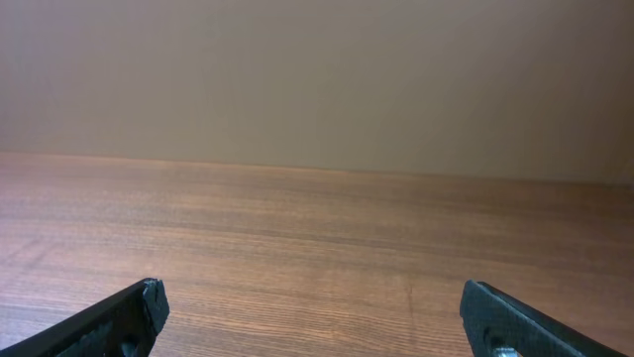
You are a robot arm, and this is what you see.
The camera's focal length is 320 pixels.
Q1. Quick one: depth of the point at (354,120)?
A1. That's 23.0 in.

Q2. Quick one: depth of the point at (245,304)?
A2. That's 13.0 in.

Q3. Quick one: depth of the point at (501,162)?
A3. That's 23.3 in.

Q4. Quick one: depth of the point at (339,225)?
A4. That's 18.2 in.

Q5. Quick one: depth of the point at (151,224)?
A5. That's 18.0 in.

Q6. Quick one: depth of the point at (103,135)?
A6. That's 25.7 in.

